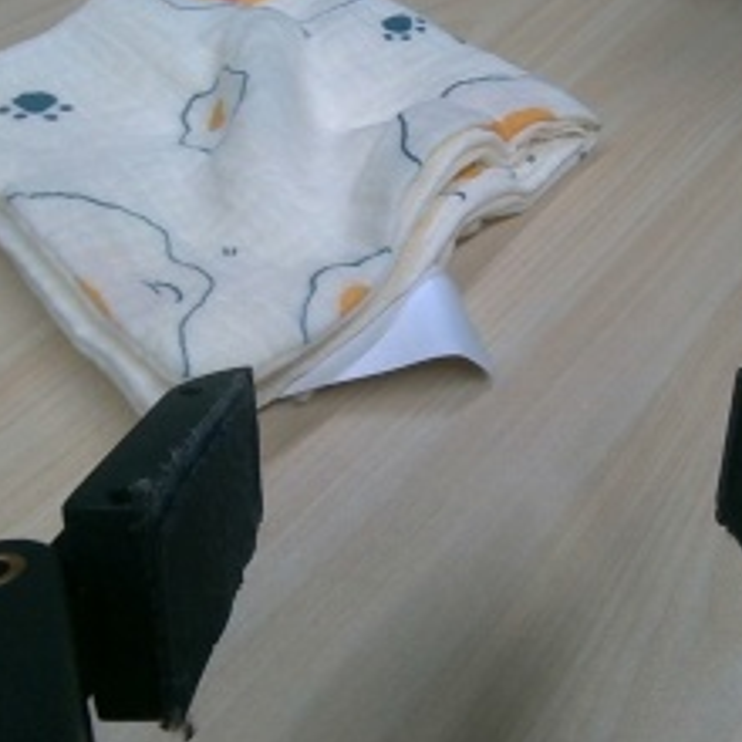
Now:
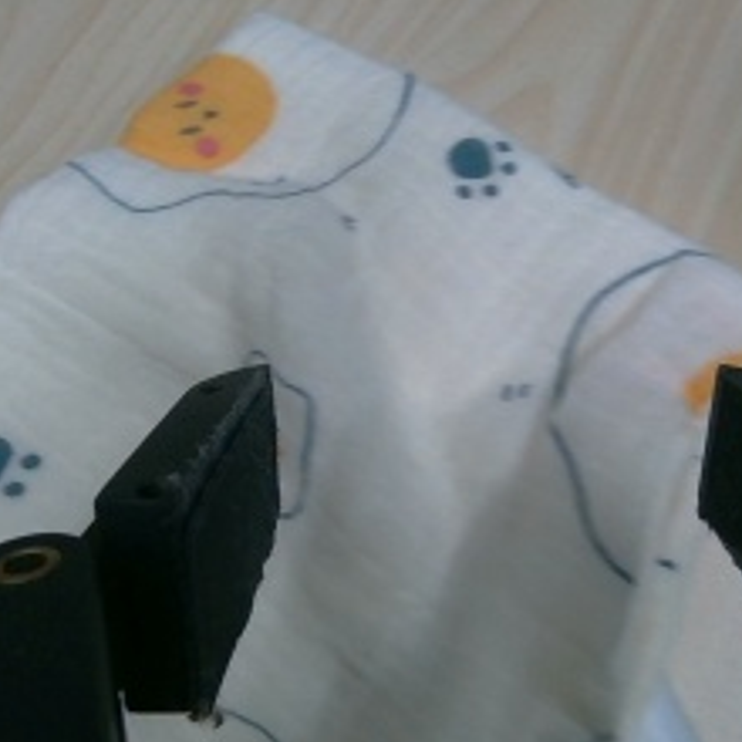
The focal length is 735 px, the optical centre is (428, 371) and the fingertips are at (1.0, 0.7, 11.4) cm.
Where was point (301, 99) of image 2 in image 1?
out of view
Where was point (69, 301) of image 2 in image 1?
[119, 38]
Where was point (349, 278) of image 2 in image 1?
[298, 54]
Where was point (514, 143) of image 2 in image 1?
[428, 20]
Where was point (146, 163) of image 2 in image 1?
out of view
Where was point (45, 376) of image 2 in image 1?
[90, 72]
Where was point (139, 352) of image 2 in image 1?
[153, 68]
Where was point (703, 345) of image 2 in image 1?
[520, 104]
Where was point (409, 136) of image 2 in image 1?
[361, 7]
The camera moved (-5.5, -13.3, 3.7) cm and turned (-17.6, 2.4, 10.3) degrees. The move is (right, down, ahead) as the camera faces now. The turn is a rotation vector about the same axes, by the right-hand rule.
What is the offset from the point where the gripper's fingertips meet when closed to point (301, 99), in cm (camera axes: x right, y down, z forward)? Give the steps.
Match in image 1: out of view, so can't triangulate
Depth ≈ 16.3 cm
Right of the camera = (x − centre x) × depth ÷ focal length = (301 − 428) × 16.3 ÷ 735 = -2.8 cm
Down from the camera = (y − centre y) × depth ÷ focal length = (99 − 371) × 16.3 ÷ 735 = -6.0 cm
Offset = (right, down, depth) − fingertips = (-2.8, -6.0, 16.3) − (1.0, 0.7, 11.4) = (-3.8, -6.7, 4.9) cm
Is that point where the fingertips would close? no
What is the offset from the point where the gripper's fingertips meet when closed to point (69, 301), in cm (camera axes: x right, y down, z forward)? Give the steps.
Match in image 1: (119, 38)
Lens distortion: small
Without the rotation = (119, 38) rotated by (17.6, -2.4, -10.3) degrees = (-80, -215)
Parallax in y = -215 − 301 = -516 px
Pixels from centre = -215 − 371 = -586 px
Depth = (focal length × move down − pixels from centre × move ahead) ÷ parallax = (735 × (-13.3) − (-586) × 3.7) ÷ (-516) = (-9775.5 − (-2168.2)) ÷ (-516) = -7607.3 ÷ (-516) = 14.7 cm
Right of the camera = (x − centre x) × depth ÷ focal length = (69 − 428) × 14.7 ÷ 735 = -7.2 cm
Down from the camera = (y − centre y) × depth ÷ focal length = (301 − 371) × 14.7 ÷ 735 = -1.4 cm
Offset = (right, down, depth) − fingertips = (-7.2, -1.4, 14.7) − (1.0, 0.7, 11.4) = (-8.2, -2.1, 3.3) cm
Is that point where the fingertips would close? no
